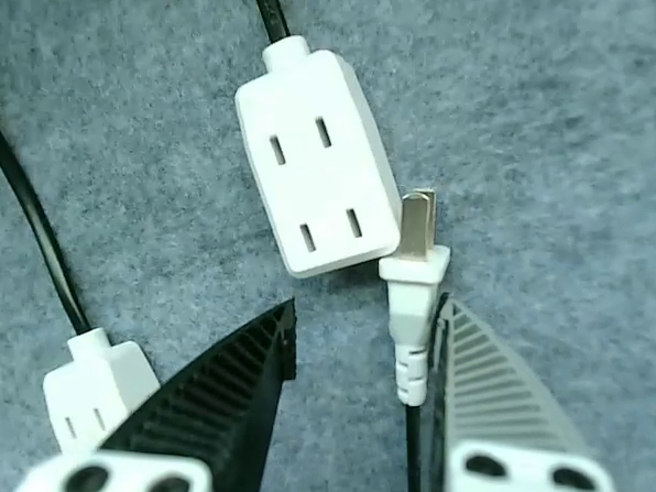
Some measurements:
> Where along the depth axis is the spot at pixel (156, 181), counting from the camera? I need it in inches. Just the number.
6
> the depth at the white four-slot socket at (316, 163)? I need it in inches. Just the number.
5
> What distance is there between the spot at pixel (451, 13) and the white four-slot socket at (316, 163)? I need it in inches. Just the number.
2
> please estimate depth for the loose two-prong plug at (414, 288)
I need it in inches. Just the number.
5
